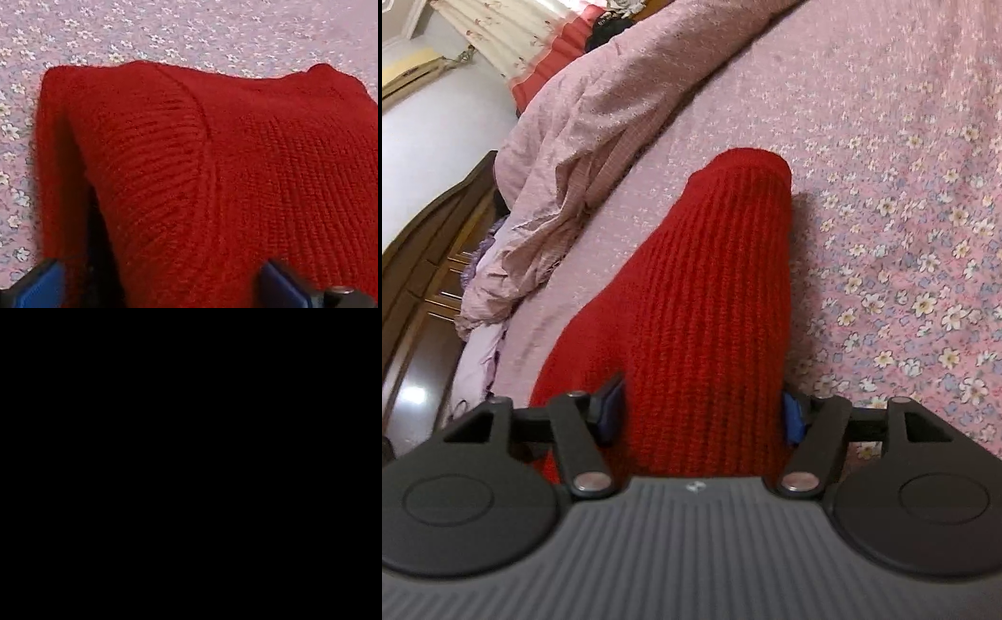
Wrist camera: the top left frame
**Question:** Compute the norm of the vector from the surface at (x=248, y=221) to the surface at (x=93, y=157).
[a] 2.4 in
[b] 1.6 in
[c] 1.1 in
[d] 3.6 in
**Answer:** [a] 2.4 in

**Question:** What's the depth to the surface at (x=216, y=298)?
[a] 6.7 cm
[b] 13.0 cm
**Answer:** [b] 13.0 cm

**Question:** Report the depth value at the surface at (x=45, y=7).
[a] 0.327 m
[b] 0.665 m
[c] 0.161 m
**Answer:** [a] 0.327 m

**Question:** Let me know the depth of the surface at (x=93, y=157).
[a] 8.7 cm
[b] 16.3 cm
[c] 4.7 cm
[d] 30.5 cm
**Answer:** [b] 16.3 cm

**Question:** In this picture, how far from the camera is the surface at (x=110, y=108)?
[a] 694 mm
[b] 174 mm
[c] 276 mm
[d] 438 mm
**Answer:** [b] 174 mm

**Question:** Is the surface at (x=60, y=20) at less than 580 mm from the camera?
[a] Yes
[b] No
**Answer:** [a] Yes

